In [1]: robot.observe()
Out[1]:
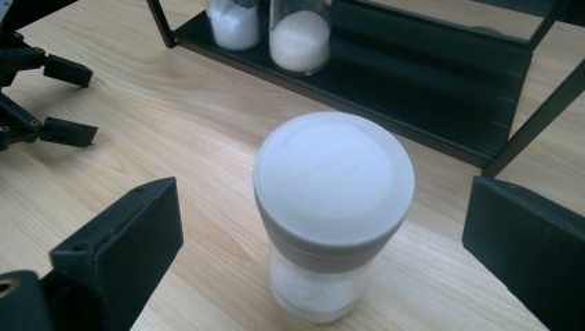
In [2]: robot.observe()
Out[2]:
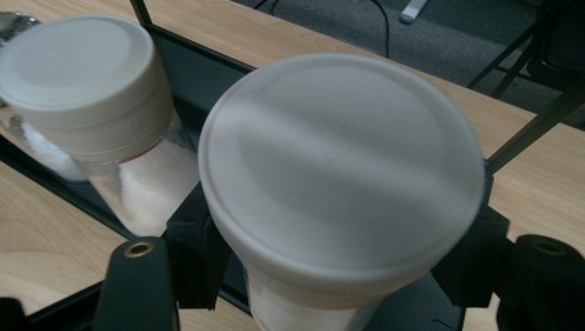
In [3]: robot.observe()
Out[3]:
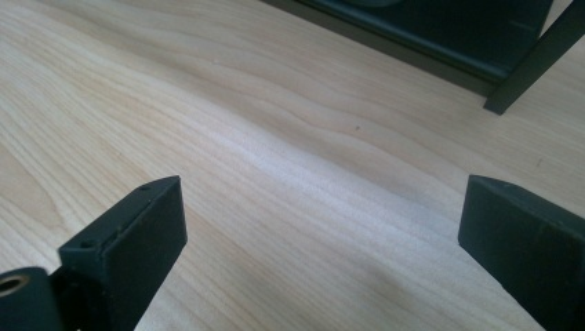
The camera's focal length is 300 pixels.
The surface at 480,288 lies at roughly 0.149 metres from the camera.
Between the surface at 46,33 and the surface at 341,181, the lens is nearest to the surface at 341,181.
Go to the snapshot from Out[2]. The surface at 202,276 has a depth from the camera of 0.073 metres.
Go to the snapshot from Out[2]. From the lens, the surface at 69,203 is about 0.241 metres away.
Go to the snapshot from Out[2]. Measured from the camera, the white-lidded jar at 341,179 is 0.059 metres away.
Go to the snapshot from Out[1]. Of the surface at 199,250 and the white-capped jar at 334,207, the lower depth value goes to the white-capped jar at 334,207.
